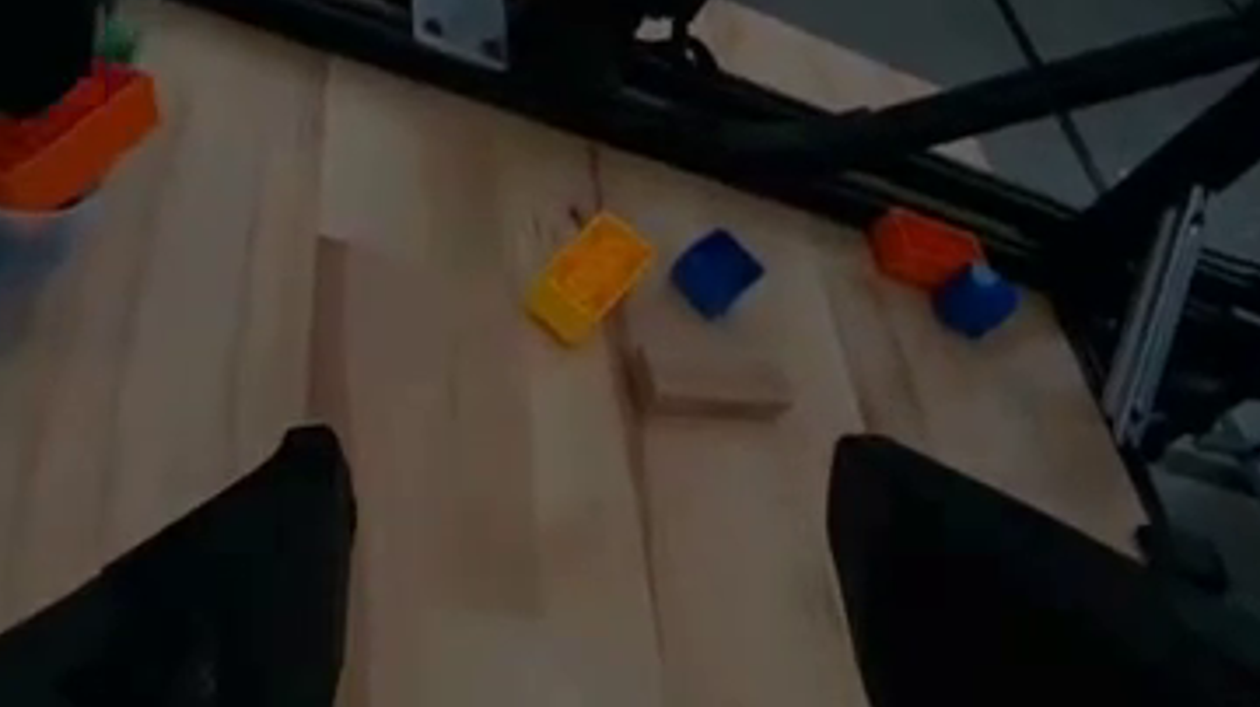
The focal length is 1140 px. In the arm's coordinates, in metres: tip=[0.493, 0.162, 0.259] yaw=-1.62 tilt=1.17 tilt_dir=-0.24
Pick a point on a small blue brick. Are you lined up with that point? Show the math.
Small blue brick: pixel (719, 271)
Spot straight below the gripper: below the image
Error right in the image ~ 0.194 m
Error up in the image ~ 0.323 m
Image right, in the arm's axes = (cos(yaw), sin(yaw)) = (cos(-1.62), sin(-1.62)) = (-0.049, -0.999)
Image up, in the arm's axes = (-sin(yaw), cos(yaw)) = (0.999, -0.049)
Move = error right * image right + error up * image up = 0.194 * (-0.049, -0.999) + 0.323 * (0.999, -0.049) = (0.313, -0.210) m
Target = tip + move = (0.493, 0.162) + (0.313, -0.210) = (0.806, -0.048) m
Length of the move = sqrt(0.313**2 + (-0.210)**2) = 0.377 m
Lined up (within 0.02 m)? 0.377 >= 0.02, so no
